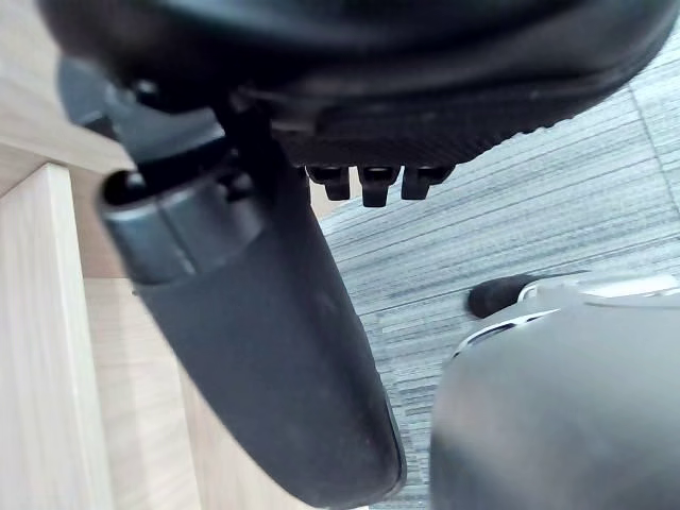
The distance from the camera to the spot at pixel (570, 368) minus the distance to the spot at pixel (305, 157) comes out to 0.041 metres.
Measured point to point, the spot at pixel (417, 304) and the spot at pixel (319, 303) are 0.565 metres apart.
The spot at pixel (639, 261) lies at a distance from the spot at pixel (186, 448) of about 0.902 metres.
The spot at pixel (186, 448) lies at roughly 0.685 metres from the camera.
A straight line from the spot at pixel (570, 368) to the spot at pixel (305, 157) would be 0.106 metres long.
In terms of distance to the camera, between the spot at pixel (417, 304) and the spot at pixel (524, 454) the larger belongs to the spot at pixel (417, 304).
From the lens, the spot at pixel (319, 303) is about 0.063 metres away.
The spot at pixel (639, 261) appears at a camera distance of 0.482 metres.
